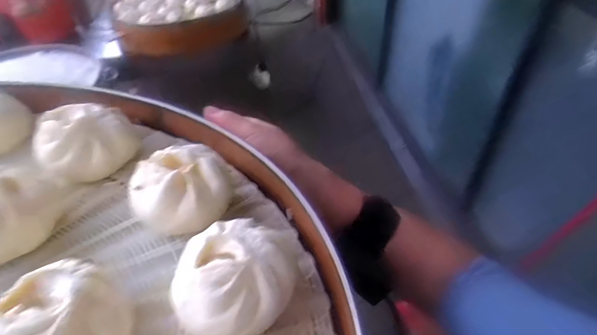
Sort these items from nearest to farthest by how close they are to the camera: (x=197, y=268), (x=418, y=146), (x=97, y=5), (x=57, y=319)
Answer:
(x=57, y=319)
(x=197, y=268)
(x=97, y=5)
(x=418, y=146)

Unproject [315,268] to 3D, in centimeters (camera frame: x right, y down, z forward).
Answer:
(1.2, 6.9, 26.1)

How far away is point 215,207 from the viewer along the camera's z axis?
0.877 feet

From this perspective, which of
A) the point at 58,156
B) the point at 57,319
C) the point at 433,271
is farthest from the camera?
the point at 433,271

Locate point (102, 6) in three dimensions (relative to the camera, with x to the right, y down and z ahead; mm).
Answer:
(-830, -682, 1627)

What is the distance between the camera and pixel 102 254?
0.834 ft

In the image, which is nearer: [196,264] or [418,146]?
[196,264]

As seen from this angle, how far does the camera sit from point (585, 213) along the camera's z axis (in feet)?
3.034

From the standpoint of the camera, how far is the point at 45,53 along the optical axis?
1220 millimetres

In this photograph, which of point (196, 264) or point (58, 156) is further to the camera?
point (58, 156)

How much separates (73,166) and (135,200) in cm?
6.8

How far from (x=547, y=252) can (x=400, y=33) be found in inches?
54.53

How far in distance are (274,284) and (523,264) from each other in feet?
3.846

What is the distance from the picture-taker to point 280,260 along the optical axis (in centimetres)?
21.9

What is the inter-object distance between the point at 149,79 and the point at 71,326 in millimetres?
1700

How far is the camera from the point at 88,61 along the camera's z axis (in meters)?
1.184

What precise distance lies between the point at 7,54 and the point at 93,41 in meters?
0.418

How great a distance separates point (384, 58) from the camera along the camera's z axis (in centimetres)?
229.8

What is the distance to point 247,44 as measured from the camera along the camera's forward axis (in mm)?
1664

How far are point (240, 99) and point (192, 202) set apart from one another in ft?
5.253

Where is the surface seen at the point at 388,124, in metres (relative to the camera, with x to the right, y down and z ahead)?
(0.560, -0.267, 2.392)

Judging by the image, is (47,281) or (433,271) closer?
(47,281)

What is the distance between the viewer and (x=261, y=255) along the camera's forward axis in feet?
0.693
